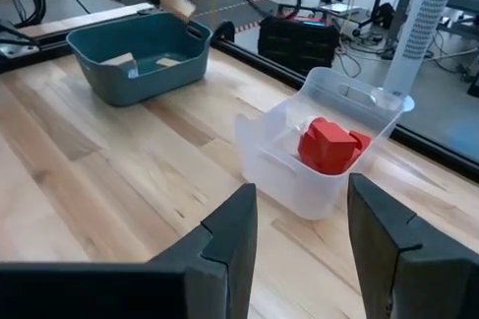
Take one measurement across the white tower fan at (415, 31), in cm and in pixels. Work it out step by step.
Actual size: about 16.3 cm
Opposite edges: (404, 27), (431, 37)
Size in the image = sqrt((431 - 404)^2 + (37 - 27)^2) = 29 px
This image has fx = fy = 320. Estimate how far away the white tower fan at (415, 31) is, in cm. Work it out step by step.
Distance = focal length * actual size / size in the image = 320 * 16.3 / 29 = 179.9 cm
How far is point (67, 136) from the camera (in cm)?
43.5
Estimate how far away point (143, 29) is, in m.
0.581
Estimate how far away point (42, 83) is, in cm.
53.0
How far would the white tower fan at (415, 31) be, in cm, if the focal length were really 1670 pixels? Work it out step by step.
Distance = focal length * actual size / size in the image = 1670 * 16.3 / 29 = 938.7 cm
